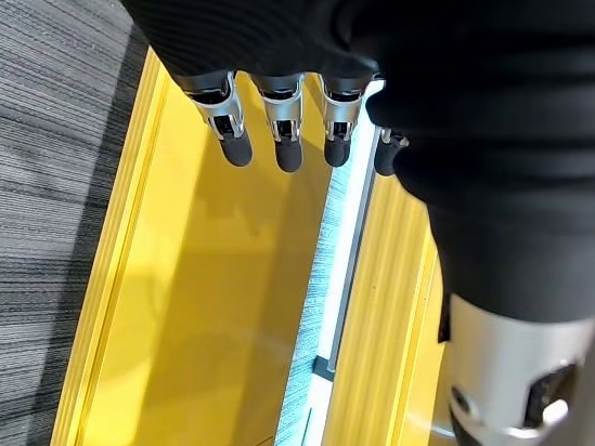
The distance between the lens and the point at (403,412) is 8in.
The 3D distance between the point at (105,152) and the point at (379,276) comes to 21in.
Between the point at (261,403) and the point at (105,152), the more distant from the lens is the point at (261,403).
